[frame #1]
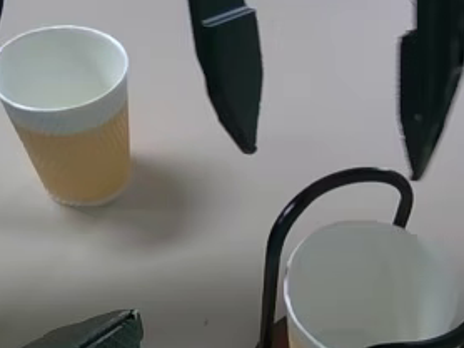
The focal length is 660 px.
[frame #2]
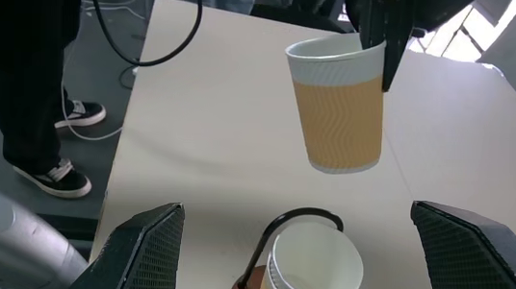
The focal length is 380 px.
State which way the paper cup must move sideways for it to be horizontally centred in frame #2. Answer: left
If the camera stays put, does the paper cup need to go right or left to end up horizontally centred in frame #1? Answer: right
